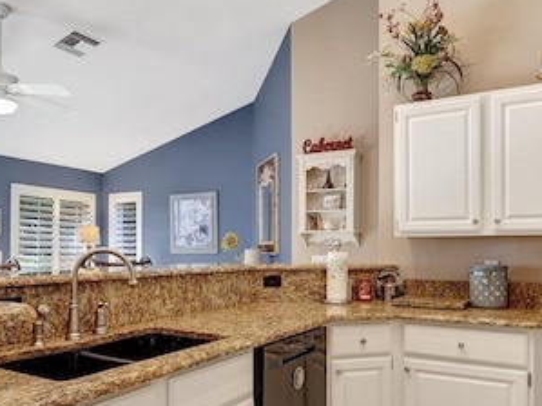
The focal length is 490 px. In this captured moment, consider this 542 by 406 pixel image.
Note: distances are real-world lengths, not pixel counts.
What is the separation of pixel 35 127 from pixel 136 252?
2.51 meters

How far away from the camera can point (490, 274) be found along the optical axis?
260cm

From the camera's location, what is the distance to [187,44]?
5.08 metres

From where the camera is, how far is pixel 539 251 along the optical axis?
8.85 ft

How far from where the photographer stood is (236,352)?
161 centimetres

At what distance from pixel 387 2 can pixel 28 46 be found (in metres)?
3.12

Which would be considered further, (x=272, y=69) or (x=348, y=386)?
(x=272, y=69)

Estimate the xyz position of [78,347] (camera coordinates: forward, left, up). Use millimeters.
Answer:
(1624, 654, -496)

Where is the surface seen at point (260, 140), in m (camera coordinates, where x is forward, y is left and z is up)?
(6.35, 0.14, 0.74)

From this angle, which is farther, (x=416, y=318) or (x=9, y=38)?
(x=9, y=38)

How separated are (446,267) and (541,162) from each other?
31.5 inches

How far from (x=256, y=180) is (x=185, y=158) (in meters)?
1.56

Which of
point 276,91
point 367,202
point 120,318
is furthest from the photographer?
point 276,91

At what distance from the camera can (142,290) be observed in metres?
2.06

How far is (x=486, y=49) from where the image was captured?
299 centimetres

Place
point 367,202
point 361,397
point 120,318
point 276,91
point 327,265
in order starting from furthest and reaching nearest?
1. point 276,91
2. point 367,202
3. point 327,265
4. point 361,397
5. point 120,318

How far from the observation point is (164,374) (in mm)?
1274

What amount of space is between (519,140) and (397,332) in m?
1.12

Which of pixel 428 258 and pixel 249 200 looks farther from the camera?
pixel 249 200

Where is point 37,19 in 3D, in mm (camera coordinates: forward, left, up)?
(4193, 1894, 1455)

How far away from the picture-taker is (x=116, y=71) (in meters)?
5.30

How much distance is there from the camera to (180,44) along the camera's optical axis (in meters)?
5.05

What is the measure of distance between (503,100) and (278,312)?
1542 millimetres
